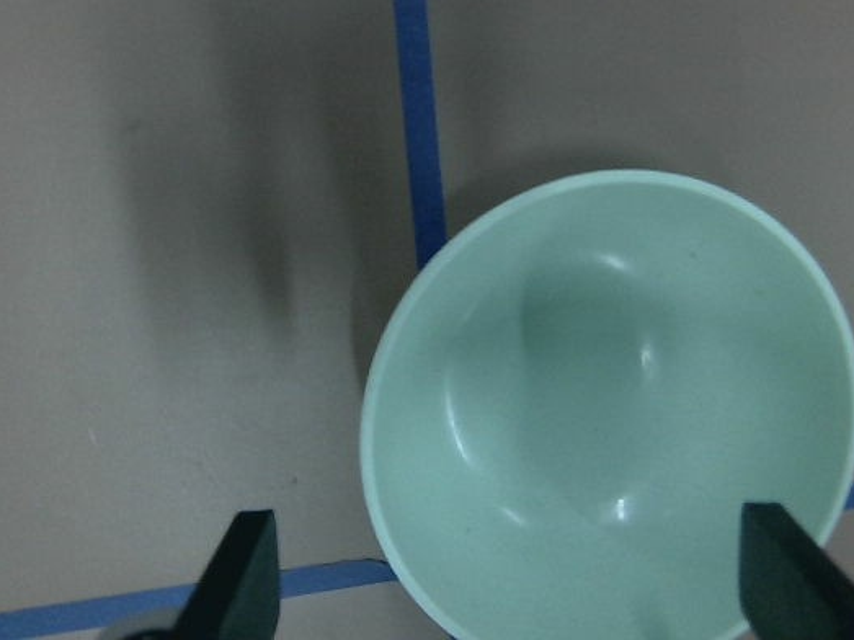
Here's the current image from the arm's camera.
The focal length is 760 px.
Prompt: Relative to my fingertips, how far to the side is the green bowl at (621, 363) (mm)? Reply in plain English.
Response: Close to 42 millimetres to the right.

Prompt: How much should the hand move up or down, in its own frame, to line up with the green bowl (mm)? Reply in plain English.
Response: A correction of 13 millimetres up.

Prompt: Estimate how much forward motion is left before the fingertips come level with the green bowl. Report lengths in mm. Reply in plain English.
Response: Roughly 81 millimetres.

